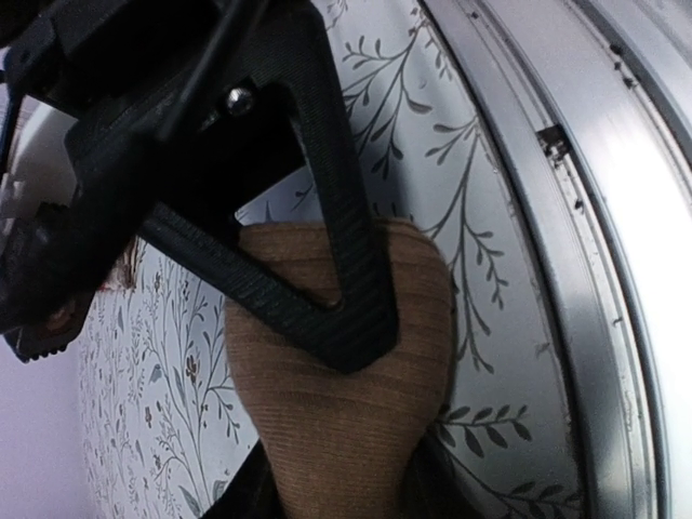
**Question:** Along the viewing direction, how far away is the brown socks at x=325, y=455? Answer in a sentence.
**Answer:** It's 0.071 m away.

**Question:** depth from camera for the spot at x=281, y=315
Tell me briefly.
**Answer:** 0.076 m or so.

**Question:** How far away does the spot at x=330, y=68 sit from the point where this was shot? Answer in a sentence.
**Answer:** The depth is 0.068 m.

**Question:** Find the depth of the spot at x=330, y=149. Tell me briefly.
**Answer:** Somewhere near 0.072 m.

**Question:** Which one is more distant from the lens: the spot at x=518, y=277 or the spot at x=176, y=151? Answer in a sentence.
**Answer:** The spot at x=518, y=277 is the more distant one.

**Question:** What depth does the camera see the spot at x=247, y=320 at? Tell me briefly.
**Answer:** Maybe 0.084 m.

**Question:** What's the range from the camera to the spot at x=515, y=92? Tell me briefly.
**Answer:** Roughly 0.092 m from the viewpoint.

